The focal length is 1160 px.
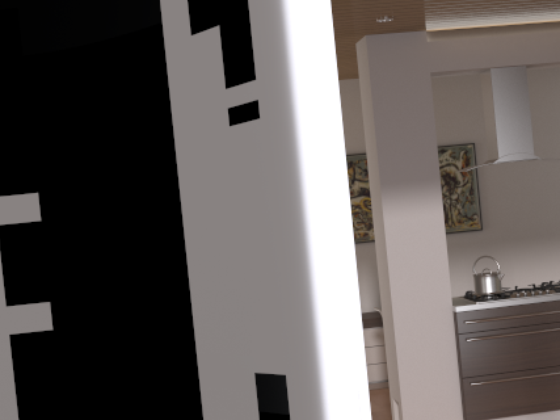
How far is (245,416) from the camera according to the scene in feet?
12.9

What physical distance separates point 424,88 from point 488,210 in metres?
3.30

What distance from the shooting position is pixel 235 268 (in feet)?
12.9

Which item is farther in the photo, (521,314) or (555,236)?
(555,236)

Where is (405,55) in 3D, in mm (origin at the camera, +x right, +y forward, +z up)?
(814, 7488, 995)

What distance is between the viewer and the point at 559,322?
7.52 meters

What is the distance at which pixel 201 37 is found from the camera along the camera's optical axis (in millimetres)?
3925

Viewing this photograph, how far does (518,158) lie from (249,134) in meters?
4.06

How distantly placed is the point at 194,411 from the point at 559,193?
7329 millimetres

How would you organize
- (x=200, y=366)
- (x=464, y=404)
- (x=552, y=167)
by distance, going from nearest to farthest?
(x=200, y=366) < (x=464, y=404) < (x=552, y=167)

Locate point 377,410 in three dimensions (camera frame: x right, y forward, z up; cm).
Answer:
(75, 897, -155)

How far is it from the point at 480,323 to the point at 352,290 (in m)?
3.64

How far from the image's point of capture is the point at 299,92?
3956 mm

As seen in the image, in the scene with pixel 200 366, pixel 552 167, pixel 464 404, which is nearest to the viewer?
pixel 200 366

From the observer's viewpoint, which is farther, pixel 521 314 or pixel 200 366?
pixel 521 314

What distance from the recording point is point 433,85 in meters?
10.5

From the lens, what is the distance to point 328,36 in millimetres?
3995

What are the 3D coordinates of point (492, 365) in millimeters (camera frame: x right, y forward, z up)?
(1382, 7474, -1012)

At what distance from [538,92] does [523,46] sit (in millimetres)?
3123

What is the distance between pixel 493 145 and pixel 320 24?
3943mm

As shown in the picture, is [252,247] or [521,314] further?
[521,314]

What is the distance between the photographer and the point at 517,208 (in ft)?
34.7

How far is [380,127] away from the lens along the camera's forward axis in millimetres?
7476
